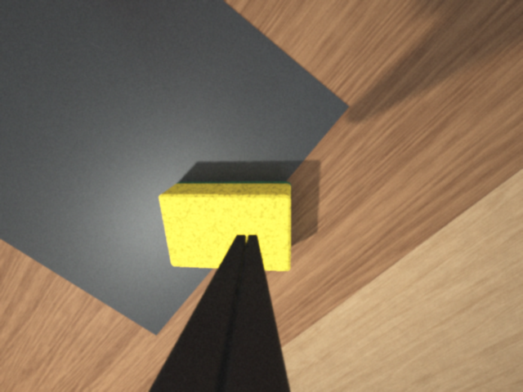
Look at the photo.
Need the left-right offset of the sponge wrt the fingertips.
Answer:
left: 2.2 centimeters
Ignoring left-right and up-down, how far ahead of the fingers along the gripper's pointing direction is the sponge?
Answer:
around 6.6 centimeters
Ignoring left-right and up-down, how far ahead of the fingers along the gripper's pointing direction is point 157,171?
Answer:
around 11.1 centimeters
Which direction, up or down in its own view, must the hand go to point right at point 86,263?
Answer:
down
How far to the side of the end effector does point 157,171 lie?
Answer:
left: 9.4 centimeters
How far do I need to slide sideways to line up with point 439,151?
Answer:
right: 15.4 centimeters
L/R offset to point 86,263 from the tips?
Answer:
left: 19.7 centimeters
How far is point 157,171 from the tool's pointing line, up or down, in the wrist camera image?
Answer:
up: 1.2 centimeters
